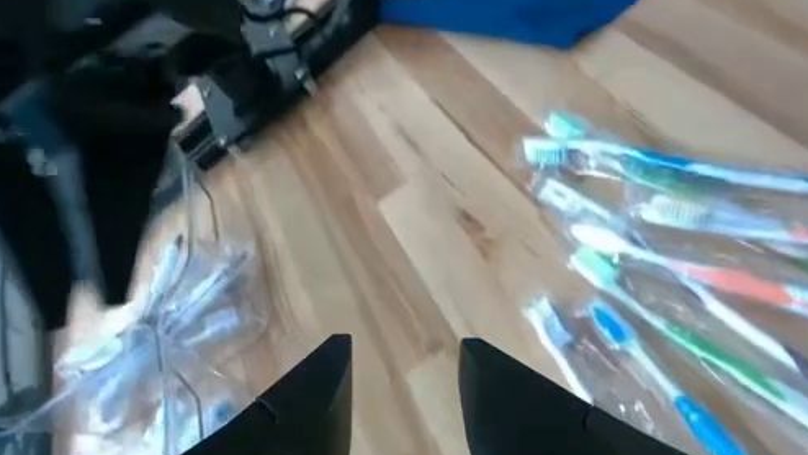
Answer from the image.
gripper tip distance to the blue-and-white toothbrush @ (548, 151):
30.8 cm
